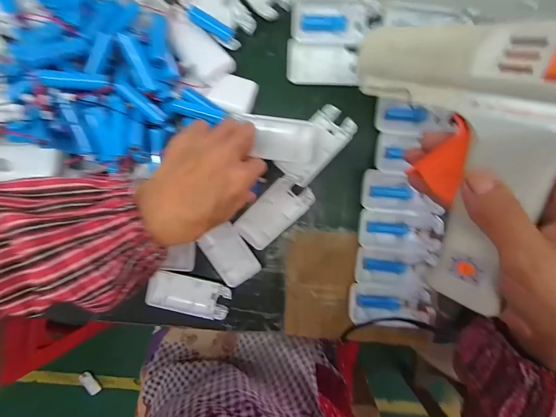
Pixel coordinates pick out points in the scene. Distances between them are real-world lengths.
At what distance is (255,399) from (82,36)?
0.383 metres

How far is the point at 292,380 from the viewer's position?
1.011ft

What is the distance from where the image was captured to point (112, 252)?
0.563 ft

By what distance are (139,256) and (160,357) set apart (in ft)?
0.968

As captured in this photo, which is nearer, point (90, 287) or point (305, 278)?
point (90, 287)

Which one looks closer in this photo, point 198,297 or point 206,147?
point 206,147

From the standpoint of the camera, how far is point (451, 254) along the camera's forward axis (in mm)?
181

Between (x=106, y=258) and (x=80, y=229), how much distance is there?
0.077ft

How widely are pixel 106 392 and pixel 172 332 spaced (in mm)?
989

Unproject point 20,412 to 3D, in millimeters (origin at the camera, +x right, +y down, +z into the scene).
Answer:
(-841, 666, 870)

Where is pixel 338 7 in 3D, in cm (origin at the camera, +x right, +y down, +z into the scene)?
(6.7, -22.0, 29.3)

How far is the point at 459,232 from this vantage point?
0.176 m

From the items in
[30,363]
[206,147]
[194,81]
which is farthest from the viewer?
[30,363]

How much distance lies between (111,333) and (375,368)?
1.149 meters

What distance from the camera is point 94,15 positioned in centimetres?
24.6

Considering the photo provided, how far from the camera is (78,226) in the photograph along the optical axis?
166 mm

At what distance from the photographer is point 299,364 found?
31.4 centimetres

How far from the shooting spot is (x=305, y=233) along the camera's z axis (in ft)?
1.081

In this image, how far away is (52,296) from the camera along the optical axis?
15.3 cm

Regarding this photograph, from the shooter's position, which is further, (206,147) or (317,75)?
(317,75)

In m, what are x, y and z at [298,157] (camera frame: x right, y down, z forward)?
(0.022, -0.057, 0.299)

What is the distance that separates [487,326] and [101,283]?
0.268m

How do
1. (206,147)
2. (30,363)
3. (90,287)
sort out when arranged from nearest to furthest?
(90,287) → (206,147) → (30,363)
